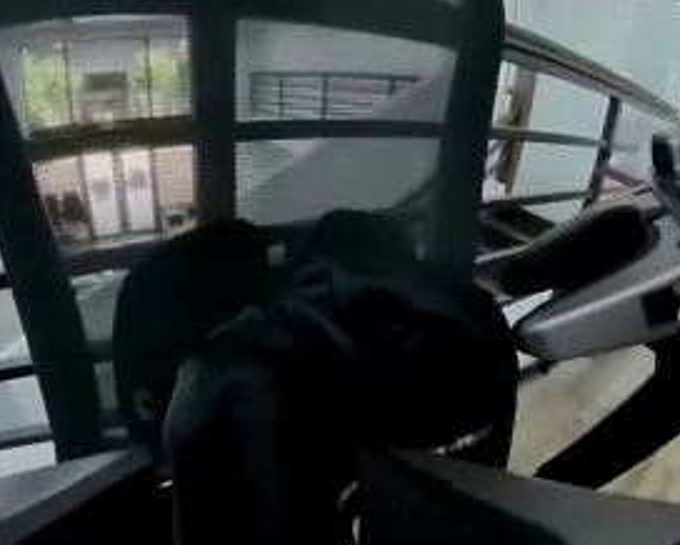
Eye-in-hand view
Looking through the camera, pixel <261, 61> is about 30 centimetres away.
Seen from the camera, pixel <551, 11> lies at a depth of 392 centimetres.
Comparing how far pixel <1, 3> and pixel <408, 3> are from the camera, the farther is pixel <408, 3>.
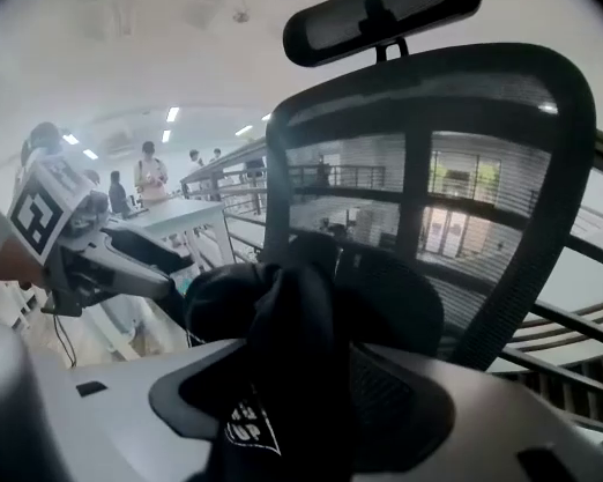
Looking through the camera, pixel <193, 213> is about 71 centimetres away.
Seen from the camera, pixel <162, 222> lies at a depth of 61 centimetres.
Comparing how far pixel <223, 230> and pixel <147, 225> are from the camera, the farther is pixel <223, 230>.
